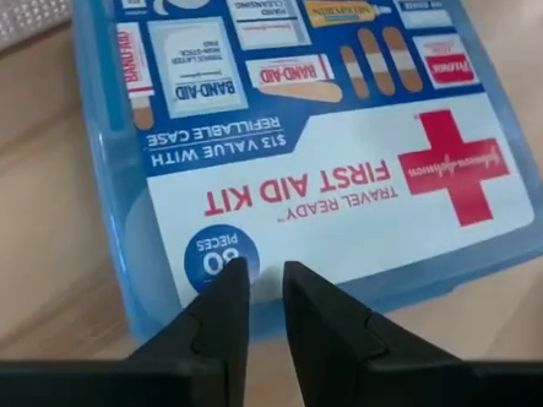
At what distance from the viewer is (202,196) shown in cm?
11.0

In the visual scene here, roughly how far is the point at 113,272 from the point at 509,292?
173 millimetres

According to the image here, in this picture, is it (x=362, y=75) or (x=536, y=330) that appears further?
(x=536, y=330)

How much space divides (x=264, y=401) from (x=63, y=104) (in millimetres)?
130

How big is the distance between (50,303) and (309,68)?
11.5 centimetres

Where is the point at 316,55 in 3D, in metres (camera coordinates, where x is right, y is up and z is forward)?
(0.015, 0.049, 0.136)

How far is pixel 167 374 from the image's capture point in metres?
0.034

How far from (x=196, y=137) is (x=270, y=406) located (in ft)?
0.315

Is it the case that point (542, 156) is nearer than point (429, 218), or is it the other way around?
point (429, 218)

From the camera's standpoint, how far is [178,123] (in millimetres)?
114

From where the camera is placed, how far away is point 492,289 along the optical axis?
7.39 inches

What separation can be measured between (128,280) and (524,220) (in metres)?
0.134

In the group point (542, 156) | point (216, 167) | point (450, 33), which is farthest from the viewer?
point (542, 156)

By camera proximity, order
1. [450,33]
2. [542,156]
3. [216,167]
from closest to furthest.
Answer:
[216,167] → [450,33] → [542,156]

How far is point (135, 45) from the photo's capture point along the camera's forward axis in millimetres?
116

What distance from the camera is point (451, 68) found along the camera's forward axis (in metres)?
0.154

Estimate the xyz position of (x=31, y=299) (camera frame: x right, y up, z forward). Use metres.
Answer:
(-0.078, -0.031, 0.120)

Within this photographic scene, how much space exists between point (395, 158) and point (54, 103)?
0.403ft

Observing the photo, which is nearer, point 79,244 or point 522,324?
point 79,244

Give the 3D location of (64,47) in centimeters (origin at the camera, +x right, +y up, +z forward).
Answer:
(-8.1, 6.1, 14.6)

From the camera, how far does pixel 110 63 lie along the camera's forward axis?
0.113 meters

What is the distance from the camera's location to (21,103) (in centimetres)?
13.5

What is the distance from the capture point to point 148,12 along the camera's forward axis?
12.1 centimetres
